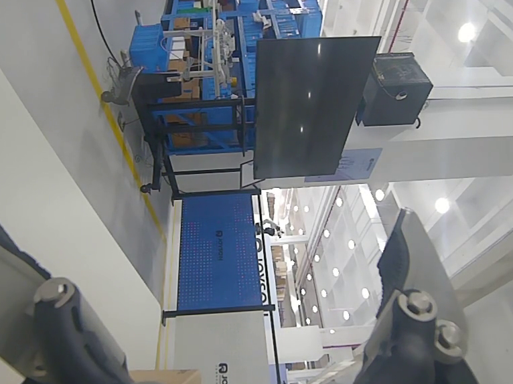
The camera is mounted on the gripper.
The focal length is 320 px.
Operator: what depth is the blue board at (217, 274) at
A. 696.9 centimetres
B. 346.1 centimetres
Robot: B
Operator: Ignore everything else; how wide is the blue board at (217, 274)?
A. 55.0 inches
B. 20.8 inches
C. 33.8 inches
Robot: C
